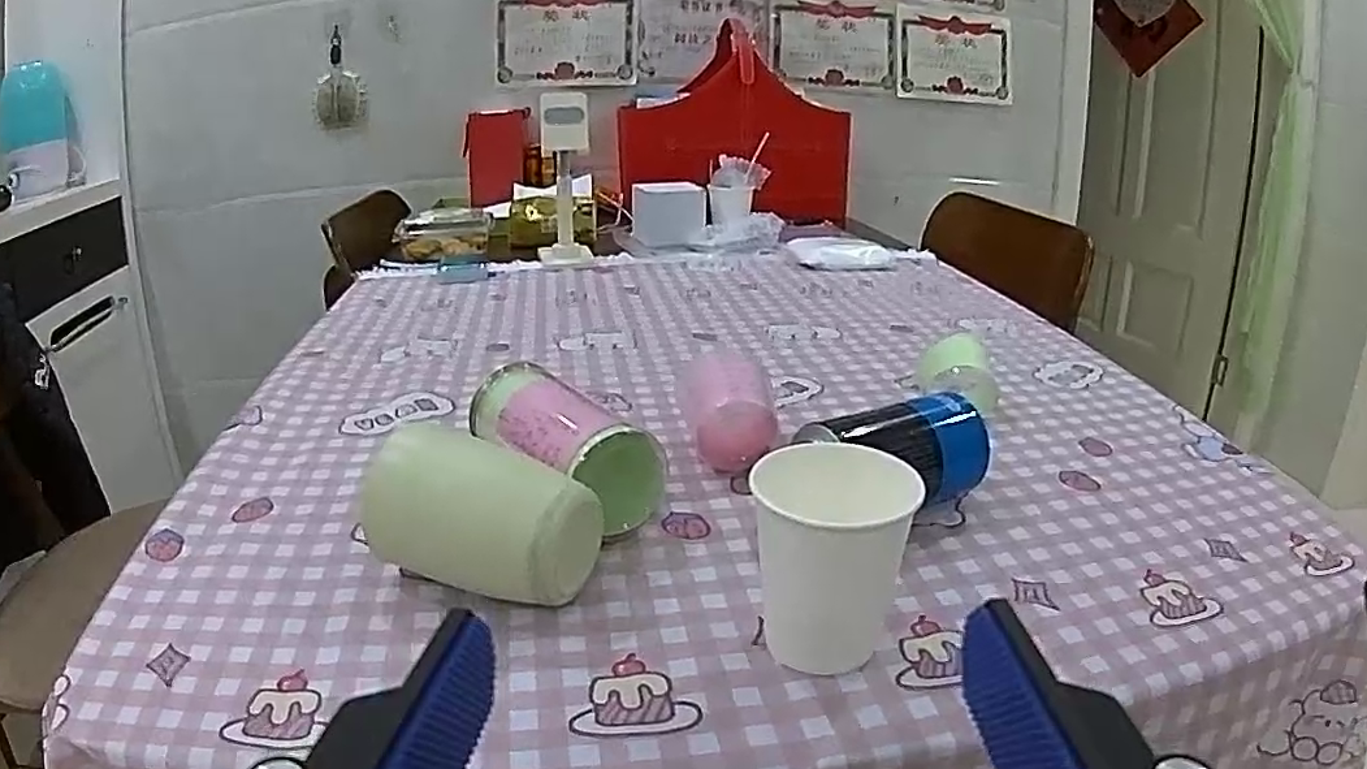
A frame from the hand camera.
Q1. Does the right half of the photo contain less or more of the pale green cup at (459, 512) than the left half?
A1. less

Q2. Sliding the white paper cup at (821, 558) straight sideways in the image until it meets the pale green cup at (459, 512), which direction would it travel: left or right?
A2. left

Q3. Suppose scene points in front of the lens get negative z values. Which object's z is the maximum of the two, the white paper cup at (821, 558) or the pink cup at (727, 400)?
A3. the white paper cup

